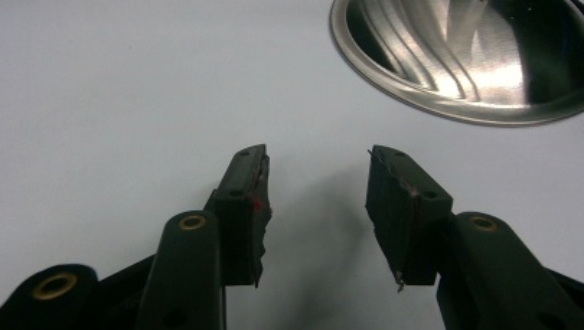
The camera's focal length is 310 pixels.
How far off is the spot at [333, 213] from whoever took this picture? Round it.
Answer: about 0.12 metres
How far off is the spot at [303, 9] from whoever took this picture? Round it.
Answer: about 0.19 metres
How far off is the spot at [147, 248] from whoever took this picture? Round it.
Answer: about 0.11 metres
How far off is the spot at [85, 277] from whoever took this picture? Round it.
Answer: about 0.05 metres
